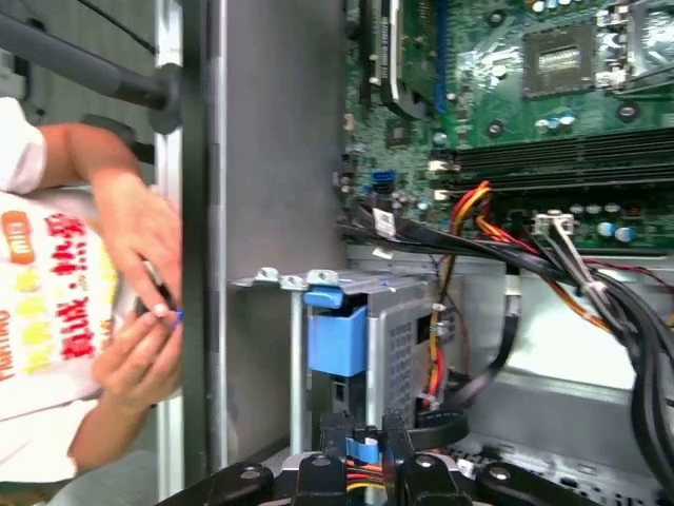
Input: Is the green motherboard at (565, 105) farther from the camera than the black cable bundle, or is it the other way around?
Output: green motherboard
